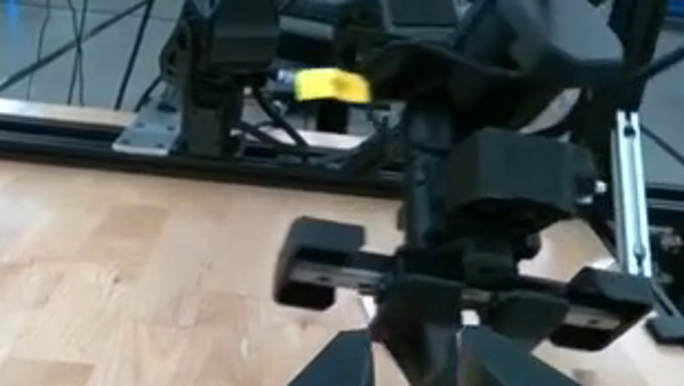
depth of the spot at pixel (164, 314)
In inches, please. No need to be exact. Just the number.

18

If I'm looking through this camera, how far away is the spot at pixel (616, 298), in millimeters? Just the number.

344

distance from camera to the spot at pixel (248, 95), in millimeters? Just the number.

673

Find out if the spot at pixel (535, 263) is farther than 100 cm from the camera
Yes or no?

no

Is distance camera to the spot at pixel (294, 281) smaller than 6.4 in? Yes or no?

no

